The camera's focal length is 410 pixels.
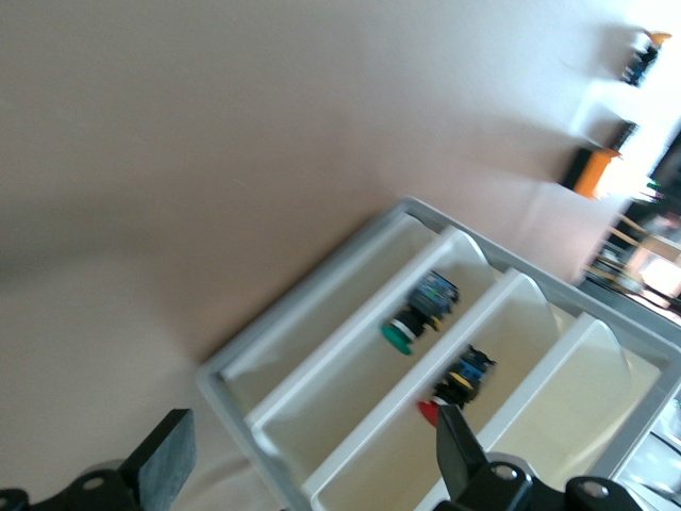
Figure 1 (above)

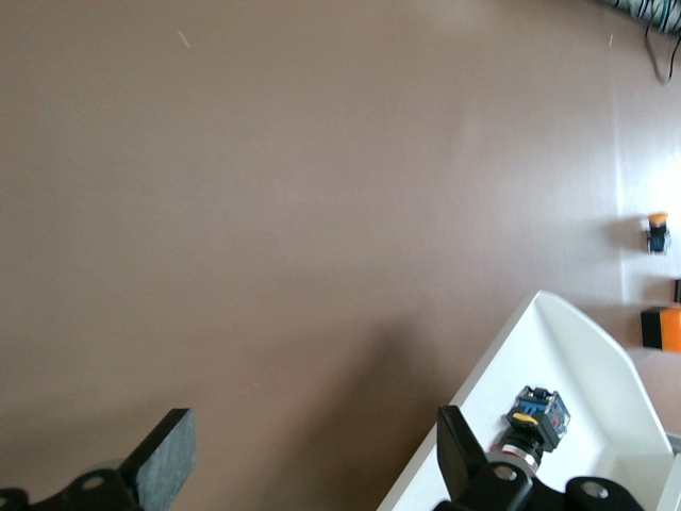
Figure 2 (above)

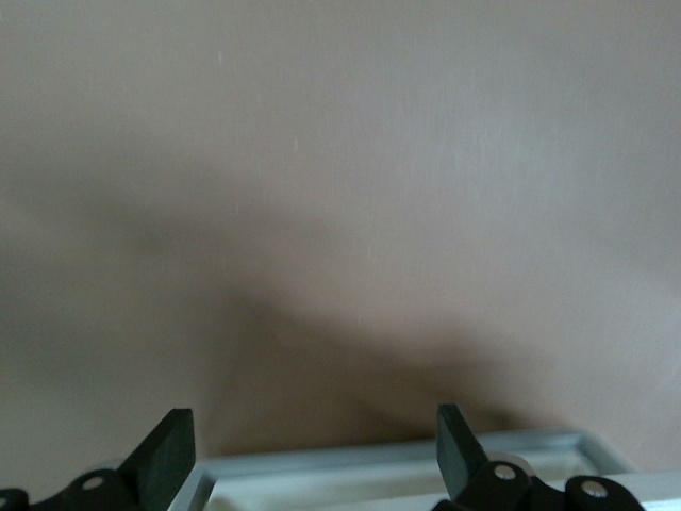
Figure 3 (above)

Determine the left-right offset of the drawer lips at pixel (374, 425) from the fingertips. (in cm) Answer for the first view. right: 3.3 cm
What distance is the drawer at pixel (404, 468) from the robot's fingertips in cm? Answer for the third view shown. ~13.5 cm
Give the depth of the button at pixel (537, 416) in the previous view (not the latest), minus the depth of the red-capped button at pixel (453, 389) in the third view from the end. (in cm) -6.6 cm
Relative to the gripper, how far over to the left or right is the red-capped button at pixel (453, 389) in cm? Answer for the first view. right: 11.3 cm
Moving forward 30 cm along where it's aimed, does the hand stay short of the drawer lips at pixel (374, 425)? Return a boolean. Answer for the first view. false
